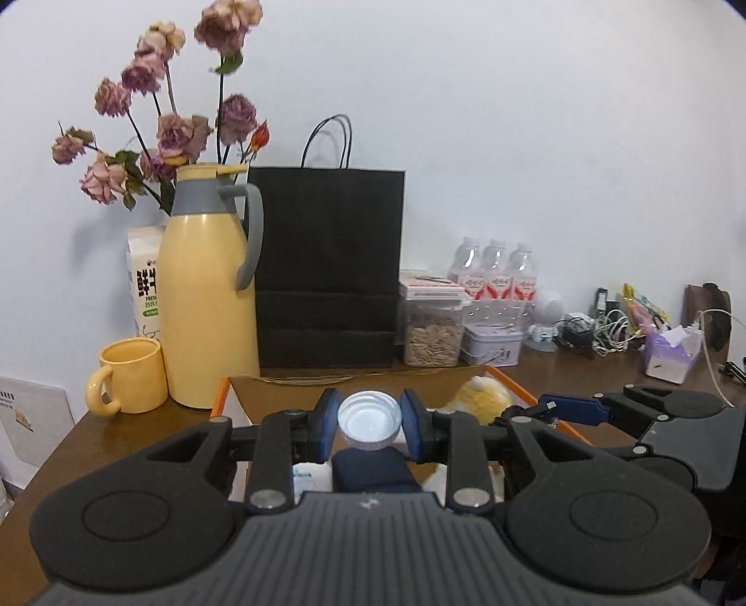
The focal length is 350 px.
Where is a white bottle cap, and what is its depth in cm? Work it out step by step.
Pixel: (369, 421)
Edge pixels: (369, 390), (369, 451)
Span in pixels = 451 - 390 = 61 px
Real span ~ 2.5 cm
Depth = focal length * real span / span in pixels = 350 * 2.5 / 61 = 14.3 cm
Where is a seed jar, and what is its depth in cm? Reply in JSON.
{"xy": [434, 336], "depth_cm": 58.2}
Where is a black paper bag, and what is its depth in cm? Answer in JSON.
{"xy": [329, 271], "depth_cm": 54.8}
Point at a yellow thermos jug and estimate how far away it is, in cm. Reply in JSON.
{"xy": [210, 303], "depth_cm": 38.8}
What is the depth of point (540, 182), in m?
0.671
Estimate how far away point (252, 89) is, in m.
0.538
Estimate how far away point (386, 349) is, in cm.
58.6
